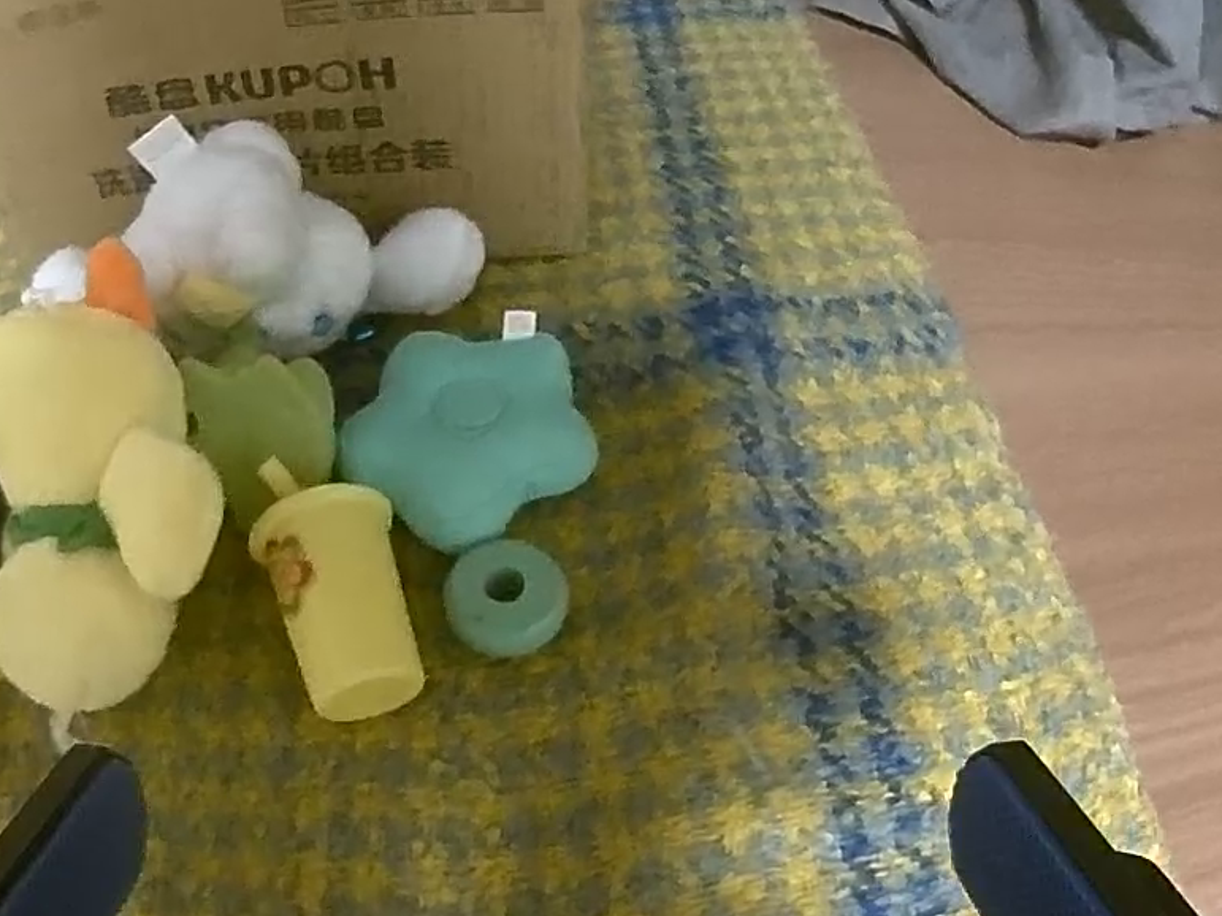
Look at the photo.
can see the teal star plush = Yes.
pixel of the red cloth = Not in this picture.
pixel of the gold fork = No gold fork visible.
yellow plush duck pixel = [81, 525]
